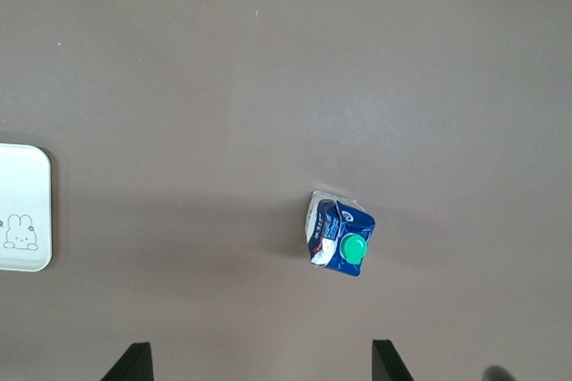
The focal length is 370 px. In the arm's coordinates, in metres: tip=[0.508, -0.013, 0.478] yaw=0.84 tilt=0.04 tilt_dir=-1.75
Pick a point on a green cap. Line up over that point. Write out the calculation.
Green cap: pixel (354, 245)
Spot straight below the gripper: (286, 208)
Offset right in the picture ≈ 0.085 m
Offset up in the picture ≈ -0.022 m
Picture right, in the arm's axes = (cos(yaw), sin(yaw)) = (cos(0.84), sin(0.84)) = (0.667, 0.745)
Picture up, in the arm's axes = (-sin(yaw), cos(yaw)) = (-0.745, 0.667)
Move = offset right * picture right + offset up * picture up = 0.085 * (0.667, 0.745) + (-0.022) * (-0.745, 0.667) = (0.073, 0.049) m
Target = tip + move = (0.508, -0.013) + (0.073, 0.049) = (0.581, 0.036) m
Distance to move = sqrt(0.073^2 + 0.049^2) = 0.088 m
Lined up before the move (within 0.02 m)? 0.088 >= 0.02, so no
